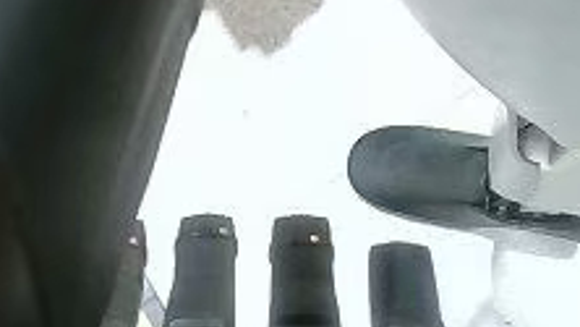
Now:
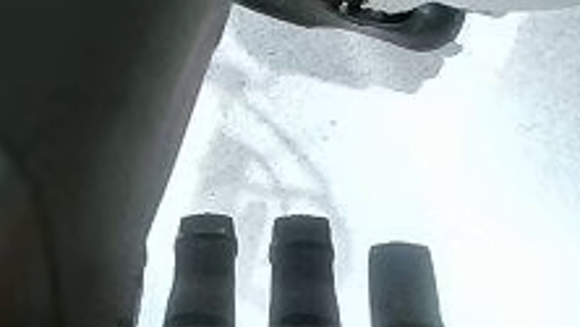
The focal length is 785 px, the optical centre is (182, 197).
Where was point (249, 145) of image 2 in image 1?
out of view
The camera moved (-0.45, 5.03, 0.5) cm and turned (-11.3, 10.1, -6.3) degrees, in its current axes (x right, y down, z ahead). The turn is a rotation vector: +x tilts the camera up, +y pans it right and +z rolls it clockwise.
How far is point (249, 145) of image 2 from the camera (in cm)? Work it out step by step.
Same point in image 1: out of view, so can't triangulate
Depth by eye ≈ 69.8 cm
